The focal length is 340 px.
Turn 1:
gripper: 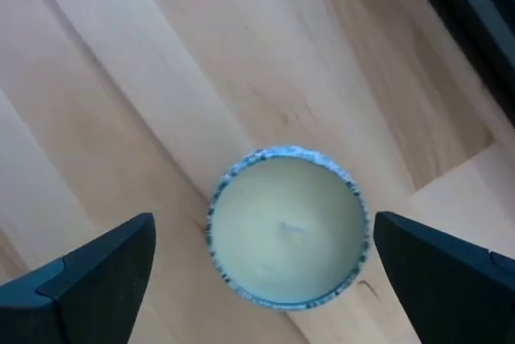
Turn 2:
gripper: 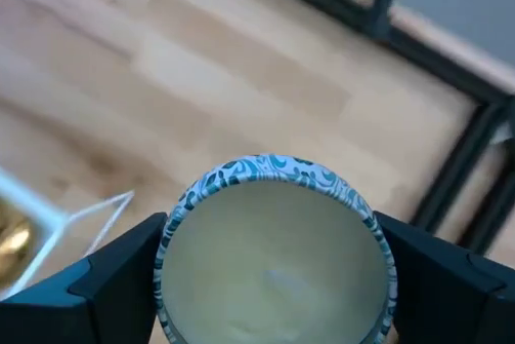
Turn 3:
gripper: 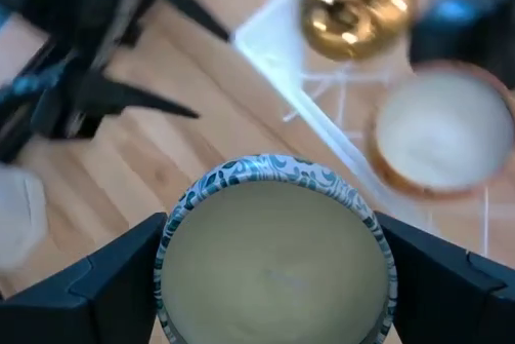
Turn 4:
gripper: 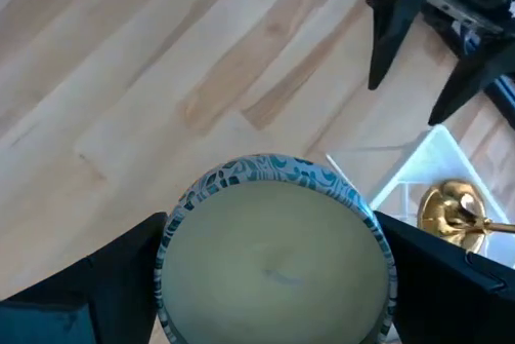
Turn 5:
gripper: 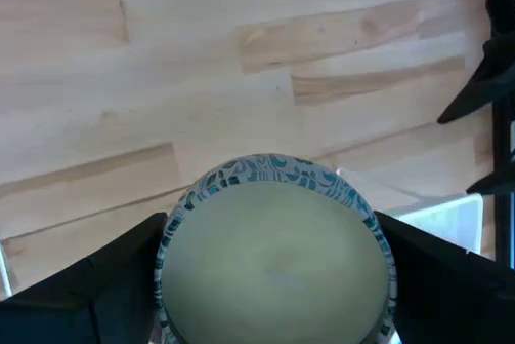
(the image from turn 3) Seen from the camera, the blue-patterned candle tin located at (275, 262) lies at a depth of 8.5 cm.
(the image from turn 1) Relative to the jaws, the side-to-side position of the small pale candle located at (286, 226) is 0.7 cm right.
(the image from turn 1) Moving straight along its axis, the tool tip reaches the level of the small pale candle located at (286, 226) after 1.6 cm.
